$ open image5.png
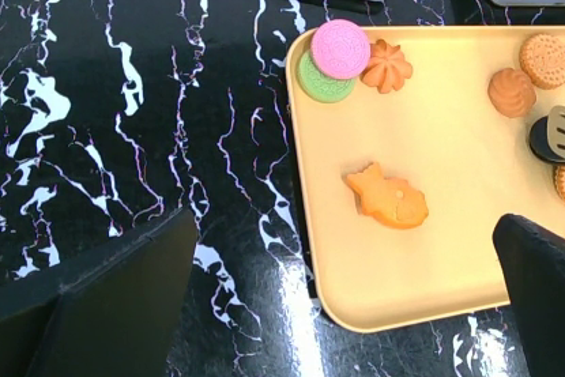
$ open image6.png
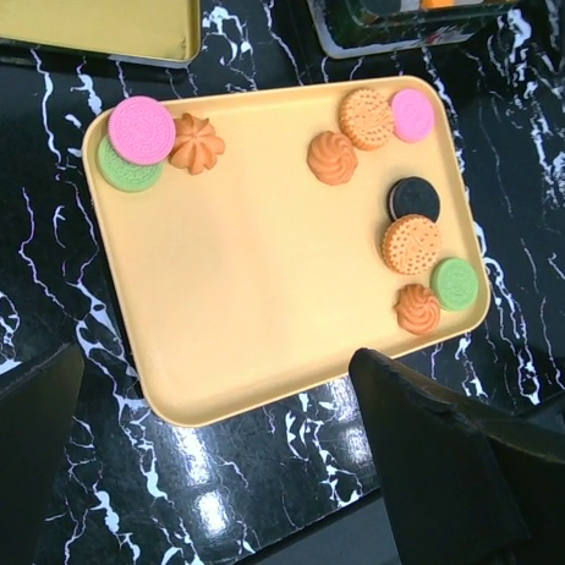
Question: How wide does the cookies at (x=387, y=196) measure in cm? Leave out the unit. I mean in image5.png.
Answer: 3.5

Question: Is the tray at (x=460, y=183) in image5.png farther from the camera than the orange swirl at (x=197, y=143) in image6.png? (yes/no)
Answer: yes

